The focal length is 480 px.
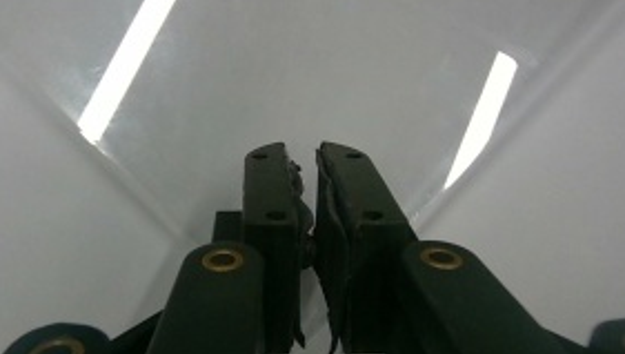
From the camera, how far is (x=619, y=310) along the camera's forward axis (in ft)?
0.408

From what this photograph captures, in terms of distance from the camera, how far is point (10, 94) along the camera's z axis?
118mm

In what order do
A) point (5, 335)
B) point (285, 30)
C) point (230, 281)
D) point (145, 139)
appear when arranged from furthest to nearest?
point (285, 30)
point (145, 139)
point (5, 335)
point (230, 281)

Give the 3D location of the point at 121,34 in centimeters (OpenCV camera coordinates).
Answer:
(-5.2, -3.9, 12.9)

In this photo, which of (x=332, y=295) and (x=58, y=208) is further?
(x=58, y=208)

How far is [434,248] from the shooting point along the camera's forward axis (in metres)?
0.081

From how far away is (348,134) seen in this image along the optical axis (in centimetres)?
12.3

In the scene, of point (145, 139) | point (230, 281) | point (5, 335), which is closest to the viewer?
point (230, 281)

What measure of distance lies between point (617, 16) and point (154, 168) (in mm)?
149

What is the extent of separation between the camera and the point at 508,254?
12.5 cm

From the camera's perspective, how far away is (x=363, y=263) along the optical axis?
3.19 inches

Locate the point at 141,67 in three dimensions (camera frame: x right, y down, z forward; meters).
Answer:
(-0.046, -0.029, 0.127)

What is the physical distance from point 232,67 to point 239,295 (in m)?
0.080

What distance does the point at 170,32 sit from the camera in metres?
0.132

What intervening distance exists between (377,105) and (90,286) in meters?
0.086

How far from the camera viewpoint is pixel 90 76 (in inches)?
4.86

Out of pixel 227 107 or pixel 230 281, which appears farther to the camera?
pixel 227 107

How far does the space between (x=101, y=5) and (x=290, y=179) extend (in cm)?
8.0

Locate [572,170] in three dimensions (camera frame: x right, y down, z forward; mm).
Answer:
(71, -2, 138)

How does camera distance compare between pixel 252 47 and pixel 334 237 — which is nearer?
pixel 334 237

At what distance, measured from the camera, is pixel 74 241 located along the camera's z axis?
0.352 ft

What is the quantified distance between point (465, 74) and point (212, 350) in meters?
0.114

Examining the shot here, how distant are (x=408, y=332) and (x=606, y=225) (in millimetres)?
84
